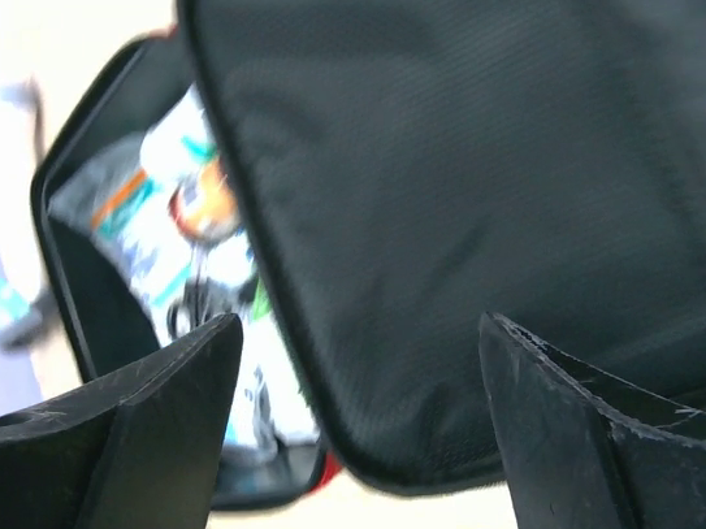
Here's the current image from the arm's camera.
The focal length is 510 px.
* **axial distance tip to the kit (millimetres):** 74
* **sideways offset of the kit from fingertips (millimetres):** right: 35
